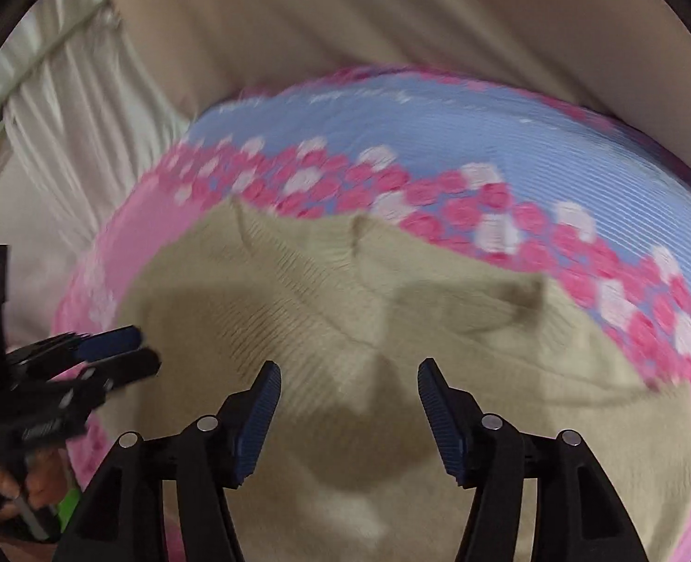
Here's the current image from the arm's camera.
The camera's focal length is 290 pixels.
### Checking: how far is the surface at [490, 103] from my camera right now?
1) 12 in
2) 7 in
1

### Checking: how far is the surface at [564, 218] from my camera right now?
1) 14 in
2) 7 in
2

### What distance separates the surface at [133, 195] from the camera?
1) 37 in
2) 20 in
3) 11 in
2

